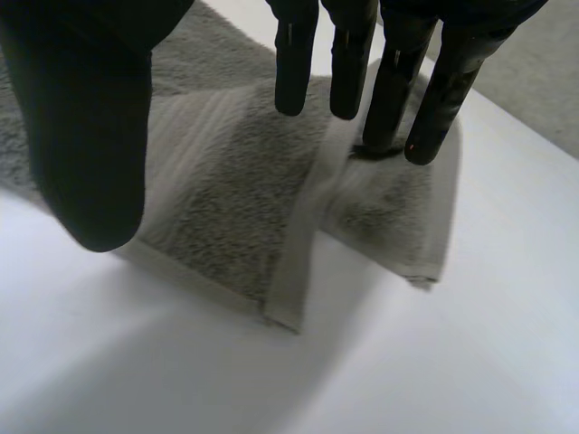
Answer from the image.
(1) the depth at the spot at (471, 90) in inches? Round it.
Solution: 24
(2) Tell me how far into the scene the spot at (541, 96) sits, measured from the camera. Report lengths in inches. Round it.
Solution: 22
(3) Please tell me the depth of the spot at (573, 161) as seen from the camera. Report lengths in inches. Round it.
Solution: 21
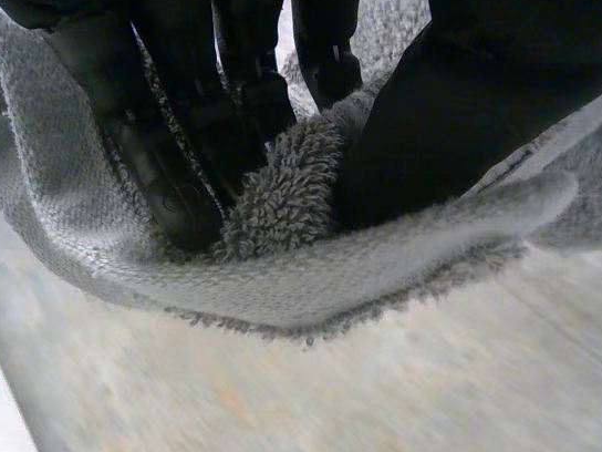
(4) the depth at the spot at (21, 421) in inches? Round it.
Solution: 22
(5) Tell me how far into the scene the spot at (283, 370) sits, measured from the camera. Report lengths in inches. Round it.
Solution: 21
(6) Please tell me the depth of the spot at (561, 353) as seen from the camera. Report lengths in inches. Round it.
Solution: 19
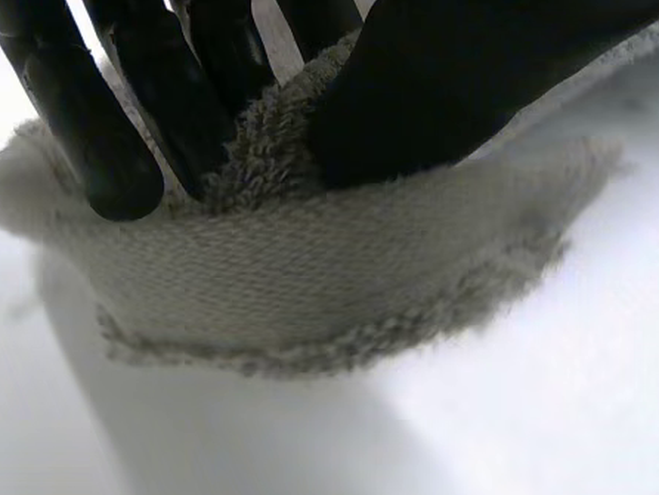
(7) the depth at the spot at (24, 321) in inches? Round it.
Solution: 10
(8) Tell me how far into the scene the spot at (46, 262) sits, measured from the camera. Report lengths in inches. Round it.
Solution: 10
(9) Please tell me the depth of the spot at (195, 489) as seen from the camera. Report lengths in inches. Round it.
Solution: 8
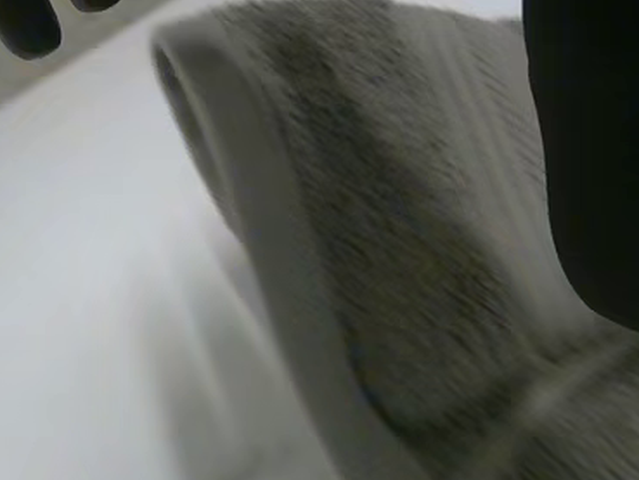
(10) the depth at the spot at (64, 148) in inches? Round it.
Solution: 20
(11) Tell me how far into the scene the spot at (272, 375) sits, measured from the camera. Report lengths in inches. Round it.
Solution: 9
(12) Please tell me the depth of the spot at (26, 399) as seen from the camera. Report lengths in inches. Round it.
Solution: 12
